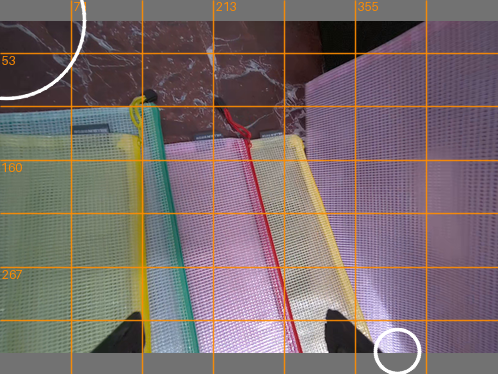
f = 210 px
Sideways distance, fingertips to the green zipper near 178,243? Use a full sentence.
The off-center distance of the green zipper near 178,243 from the gripper centerline is 5.6 cm left.
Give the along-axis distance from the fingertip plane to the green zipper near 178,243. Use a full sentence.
Along where the gripper points, the separation between its tips and the green zipper near 178,243 is 10.4 cm.
